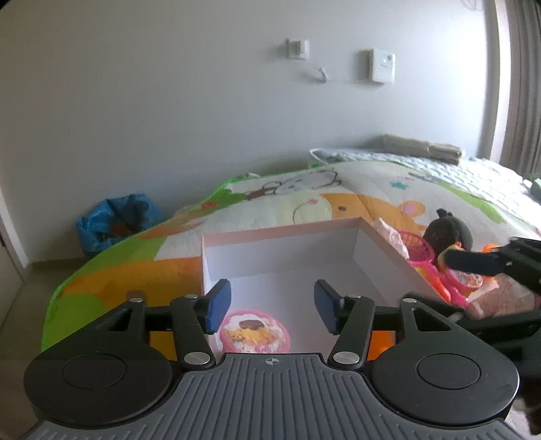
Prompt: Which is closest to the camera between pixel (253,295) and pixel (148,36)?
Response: Pixel (253,295).

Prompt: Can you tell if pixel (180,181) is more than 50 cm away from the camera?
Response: Yes.

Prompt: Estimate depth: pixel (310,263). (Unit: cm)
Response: 31.8 cm.

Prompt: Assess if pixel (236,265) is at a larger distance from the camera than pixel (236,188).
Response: No.

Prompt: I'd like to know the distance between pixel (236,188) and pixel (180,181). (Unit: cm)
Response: 36.5 cm.

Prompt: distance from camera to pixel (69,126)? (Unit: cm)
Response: 71.9 cm.

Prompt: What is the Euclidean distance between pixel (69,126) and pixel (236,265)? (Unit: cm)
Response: 97.5 cm.

